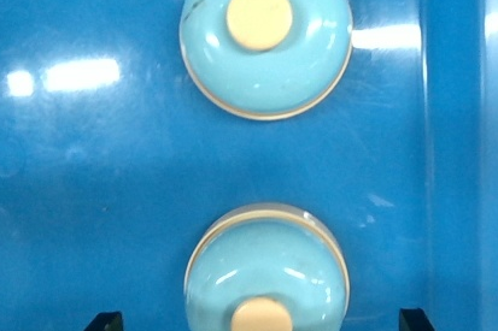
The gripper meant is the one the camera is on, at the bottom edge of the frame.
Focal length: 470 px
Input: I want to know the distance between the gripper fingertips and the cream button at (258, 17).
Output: 4.0 inches away.
